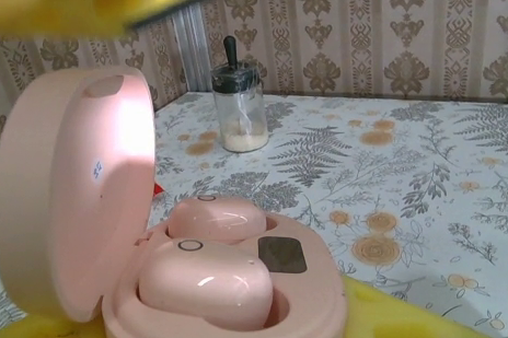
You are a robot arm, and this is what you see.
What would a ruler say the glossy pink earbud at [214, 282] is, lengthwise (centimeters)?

Estimated 1.9 cm.

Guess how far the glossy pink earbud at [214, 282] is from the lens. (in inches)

Approximately 2.4 in.

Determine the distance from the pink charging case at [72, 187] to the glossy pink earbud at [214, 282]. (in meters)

The distance is about 0.026 m.

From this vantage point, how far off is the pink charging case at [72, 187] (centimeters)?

Maybe 6.6 cm.

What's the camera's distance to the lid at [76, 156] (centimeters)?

Somewhere near 6.8 cm.

